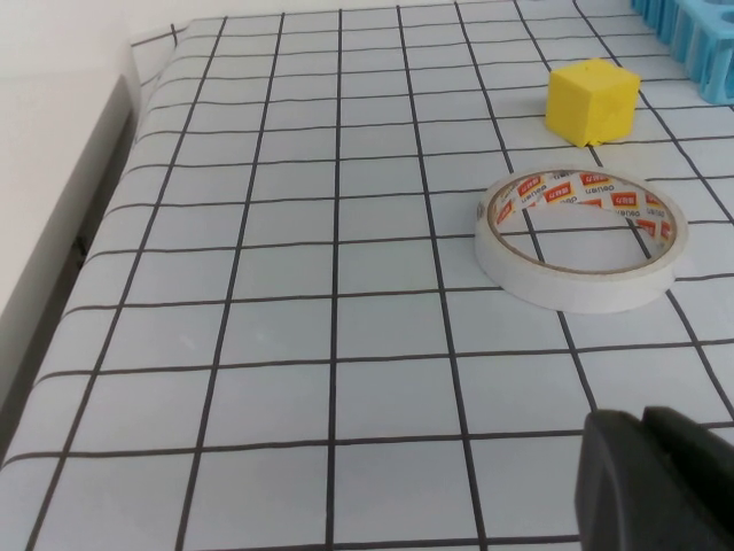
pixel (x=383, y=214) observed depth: 14.9 in
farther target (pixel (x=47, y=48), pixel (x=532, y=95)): pixel (x=47, y=48)
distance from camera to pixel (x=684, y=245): 12.4 in
